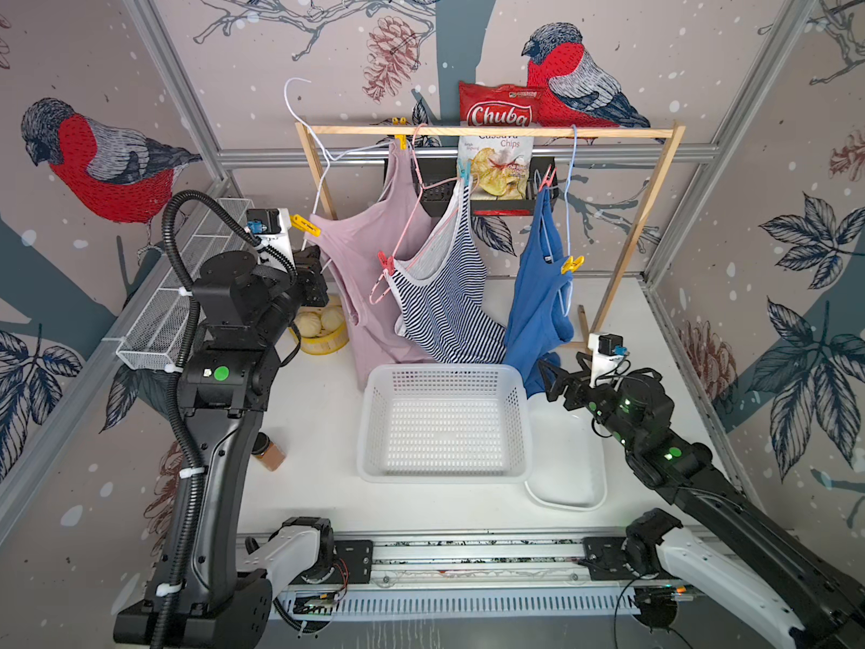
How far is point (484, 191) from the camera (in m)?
0.891
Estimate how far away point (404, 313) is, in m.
0.775
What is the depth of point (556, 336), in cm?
78.2
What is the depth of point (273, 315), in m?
0.487
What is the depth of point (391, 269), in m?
0.684
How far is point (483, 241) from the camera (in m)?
1.215
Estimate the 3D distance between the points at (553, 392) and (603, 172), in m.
0.653
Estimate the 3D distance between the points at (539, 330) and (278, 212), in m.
0.528
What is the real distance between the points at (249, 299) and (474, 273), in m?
0.656
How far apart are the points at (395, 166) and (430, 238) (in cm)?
15.3
